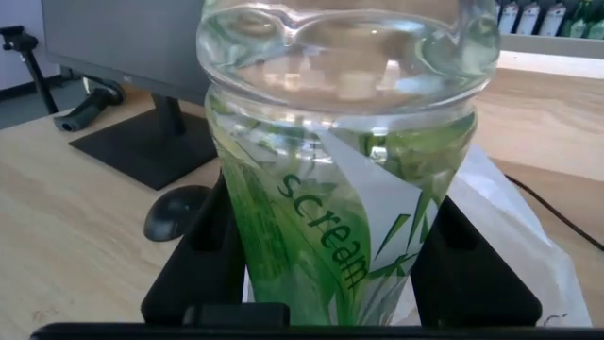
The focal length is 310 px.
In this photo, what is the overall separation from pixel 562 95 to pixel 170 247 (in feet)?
1.677

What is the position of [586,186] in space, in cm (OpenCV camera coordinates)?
(38.1, 2.2, 41.0)

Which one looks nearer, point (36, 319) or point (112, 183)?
point (36, 319)

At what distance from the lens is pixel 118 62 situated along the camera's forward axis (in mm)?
418

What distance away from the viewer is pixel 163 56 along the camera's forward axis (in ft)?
1.205

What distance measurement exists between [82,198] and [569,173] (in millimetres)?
659

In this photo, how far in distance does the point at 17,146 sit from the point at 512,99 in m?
0.747

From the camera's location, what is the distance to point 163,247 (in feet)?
1.077

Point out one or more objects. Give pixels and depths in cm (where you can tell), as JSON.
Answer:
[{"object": "bag", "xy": [514, 217], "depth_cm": 21.5}, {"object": "bottle", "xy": [349, 179]}]

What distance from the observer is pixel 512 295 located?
0.216ft

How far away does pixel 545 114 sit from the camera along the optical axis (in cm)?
41.1

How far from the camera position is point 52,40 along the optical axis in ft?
1.706

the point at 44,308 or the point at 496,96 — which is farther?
the point at 496,96

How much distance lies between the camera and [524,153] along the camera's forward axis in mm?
447

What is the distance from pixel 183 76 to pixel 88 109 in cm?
31.6

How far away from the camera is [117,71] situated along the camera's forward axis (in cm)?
42.8

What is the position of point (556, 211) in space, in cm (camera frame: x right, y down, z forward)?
(30.7, 4.9, 36.9)

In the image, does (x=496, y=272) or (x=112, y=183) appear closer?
(x=496, y=272)
